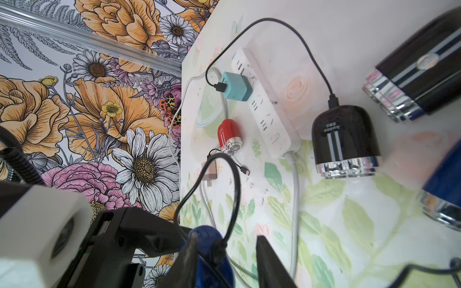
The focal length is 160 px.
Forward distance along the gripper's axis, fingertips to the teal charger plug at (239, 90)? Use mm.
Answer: 219 millimeters
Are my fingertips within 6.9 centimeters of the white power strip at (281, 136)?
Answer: No
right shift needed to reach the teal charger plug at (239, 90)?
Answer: Yes
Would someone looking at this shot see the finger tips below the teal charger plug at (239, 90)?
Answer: Yes
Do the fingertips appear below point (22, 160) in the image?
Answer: Yes
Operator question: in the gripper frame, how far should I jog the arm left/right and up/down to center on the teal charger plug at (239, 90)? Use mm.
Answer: Right by 19 millimeters; up by 51 millimeters
